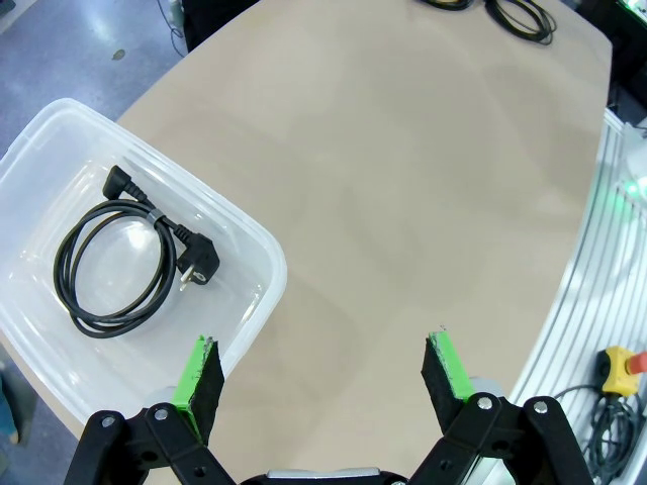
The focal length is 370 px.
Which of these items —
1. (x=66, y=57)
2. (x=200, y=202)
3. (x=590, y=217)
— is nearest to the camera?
(x=200, y=202)

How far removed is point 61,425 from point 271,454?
4.331 ft

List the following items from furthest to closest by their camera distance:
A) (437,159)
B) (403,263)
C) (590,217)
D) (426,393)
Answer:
(590,217), (437,159), (403,263), (426,393)

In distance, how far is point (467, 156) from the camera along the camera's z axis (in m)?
0.436

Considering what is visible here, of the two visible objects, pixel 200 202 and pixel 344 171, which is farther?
pixel 344 171

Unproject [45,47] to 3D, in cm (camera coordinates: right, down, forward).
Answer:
(-172.7, -125.4, 155.1)

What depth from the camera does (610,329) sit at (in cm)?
53.4

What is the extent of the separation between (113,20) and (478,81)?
2.158m

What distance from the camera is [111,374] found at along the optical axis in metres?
0.325

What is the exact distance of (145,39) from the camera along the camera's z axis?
156.7 cm

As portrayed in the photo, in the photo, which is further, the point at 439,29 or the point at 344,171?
the point at 439,29

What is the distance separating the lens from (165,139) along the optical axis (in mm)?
416

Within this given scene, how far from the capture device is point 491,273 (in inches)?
15.50

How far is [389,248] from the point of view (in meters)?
0.394

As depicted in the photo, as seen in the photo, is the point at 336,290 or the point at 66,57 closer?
the point at 336,290

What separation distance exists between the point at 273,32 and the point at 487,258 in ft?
1.424

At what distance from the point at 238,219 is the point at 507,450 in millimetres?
238

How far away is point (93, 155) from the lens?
0.381 m

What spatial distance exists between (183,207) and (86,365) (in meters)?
0.204

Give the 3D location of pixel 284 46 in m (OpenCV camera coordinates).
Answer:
(-0.055, -0.290, 0.470)

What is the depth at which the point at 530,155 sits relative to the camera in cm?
44.7

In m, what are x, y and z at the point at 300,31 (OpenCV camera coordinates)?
(-0.033, -0.325, 0.482)

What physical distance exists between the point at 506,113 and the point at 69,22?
8.387ft
